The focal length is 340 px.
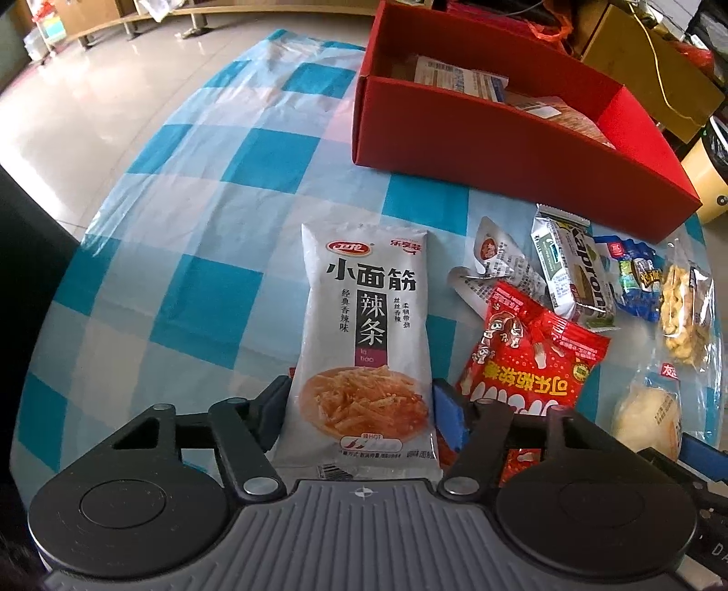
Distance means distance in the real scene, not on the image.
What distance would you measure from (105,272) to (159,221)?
52 millimetres

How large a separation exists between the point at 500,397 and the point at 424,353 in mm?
53

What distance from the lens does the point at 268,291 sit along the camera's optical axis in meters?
0.181

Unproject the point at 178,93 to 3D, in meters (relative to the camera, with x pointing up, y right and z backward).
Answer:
(0.531, -0.458, -0.625)

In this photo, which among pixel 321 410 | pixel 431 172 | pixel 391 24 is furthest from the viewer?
pixel 391 24

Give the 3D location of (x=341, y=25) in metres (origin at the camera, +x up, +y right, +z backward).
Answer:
(0.831, -0.066, -0.743)

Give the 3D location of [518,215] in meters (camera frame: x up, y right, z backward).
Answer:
(0.065, 0.108, -0.214)

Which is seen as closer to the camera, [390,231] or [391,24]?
[390,231]

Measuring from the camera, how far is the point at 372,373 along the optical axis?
13.6cm

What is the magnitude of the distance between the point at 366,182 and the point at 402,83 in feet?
0.241

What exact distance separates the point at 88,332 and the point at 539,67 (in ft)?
1.487

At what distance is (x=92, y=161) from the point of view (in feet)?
1.810

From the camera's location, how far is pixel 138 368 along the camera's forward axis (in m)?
0.162

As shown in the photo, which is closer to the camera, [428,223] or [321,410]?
[321,410]

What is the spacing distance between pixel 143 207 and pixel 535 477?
256mm

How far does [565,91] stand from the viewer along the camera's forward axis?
0.878 ft

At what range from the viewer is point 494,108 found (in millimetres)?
153

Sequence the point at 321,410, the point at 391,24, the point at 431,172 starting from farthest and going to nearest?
the point at 391,24 → the point at 431,172 → the point at 321,410

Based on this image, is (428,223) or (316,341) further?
(428,223)

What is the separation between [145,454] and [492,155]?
0.221m

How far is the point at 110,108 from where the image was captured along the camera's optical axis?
618mm

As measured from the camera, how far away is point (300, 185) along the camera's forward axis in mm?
206

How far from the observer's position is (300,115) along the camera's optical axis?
23.1 cm
